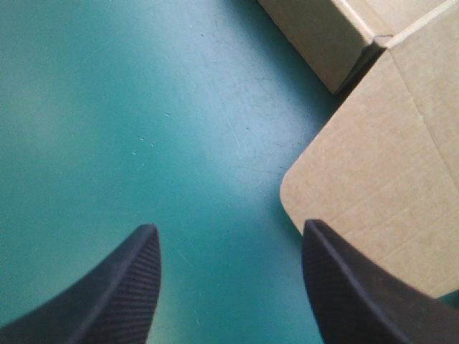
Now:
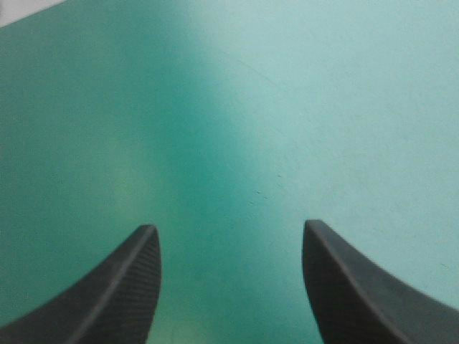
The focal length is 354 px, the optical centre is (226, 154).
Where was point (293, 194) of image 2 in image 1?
[188, 136]
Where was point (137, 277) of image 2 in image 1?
on the gripper
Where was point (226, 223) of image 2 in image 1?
[107, 181]
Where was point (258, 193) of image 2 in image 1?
[144, 138]
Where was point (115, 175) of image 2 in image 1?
out of view
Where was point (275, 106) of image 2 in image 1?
[156, 15]
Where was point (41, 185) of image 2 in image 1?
out of view
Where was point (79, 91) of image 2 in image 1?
out of view
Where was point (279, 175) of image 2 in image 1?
[168, 112]
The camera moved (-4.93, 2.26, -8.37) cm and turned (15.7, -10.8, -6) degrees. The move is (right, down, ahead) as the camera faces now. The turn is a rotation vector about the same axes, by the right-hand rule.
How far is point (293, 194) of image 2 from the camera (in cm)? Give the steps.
Match in image 1: (188, 136)
Lens distortion: small
Without the rotation = (188, 136) rotated by (-15.7, 10.8, 6) degrees = (252, 234)
Shift in x = 252 - 293 = -41 px
Pixels from centre = 252 - 226 = 26 px
Depth = (focal length * move right - pixels from centre * move ahead) / shift = (354 * (-4.93) - 26 * (-8.37)) / (-41) = (-1745.22 - (-217.62)) / (-41) = -1527.6 / (-41) = 37.3 cm
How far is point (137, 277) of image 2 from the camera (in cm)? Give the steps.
Match in image 1: it moves with the camera, so can't triangulate
Estimated depth: about 9.5 cm
